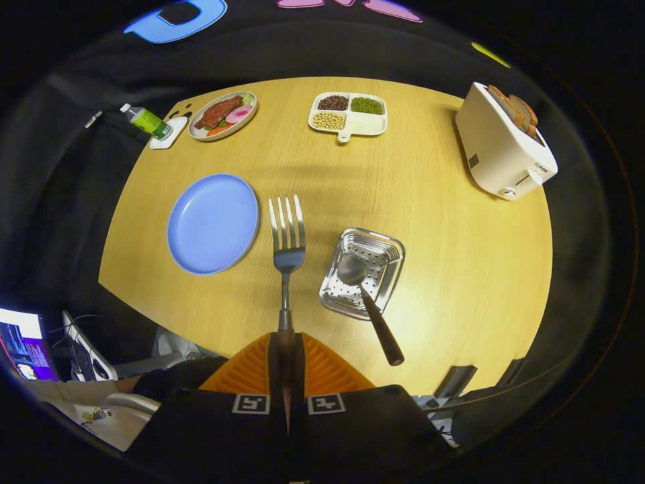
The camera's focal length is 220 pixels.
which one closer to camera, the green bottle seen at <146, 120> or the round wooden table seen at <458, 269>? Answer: the round wooden table
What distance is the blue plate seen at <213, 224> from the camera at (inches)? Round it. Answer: approx. 14 in
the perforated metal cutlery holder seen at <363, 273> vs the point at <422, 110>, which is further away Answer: the point at <422, 110>
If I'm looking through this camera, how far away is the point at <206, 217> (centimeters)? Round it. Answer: approx. 37 cm
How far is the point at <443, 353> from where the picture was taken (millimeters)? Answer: approx. 264 mm
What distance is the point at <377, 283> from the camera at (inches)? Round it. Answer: approx. 12 in
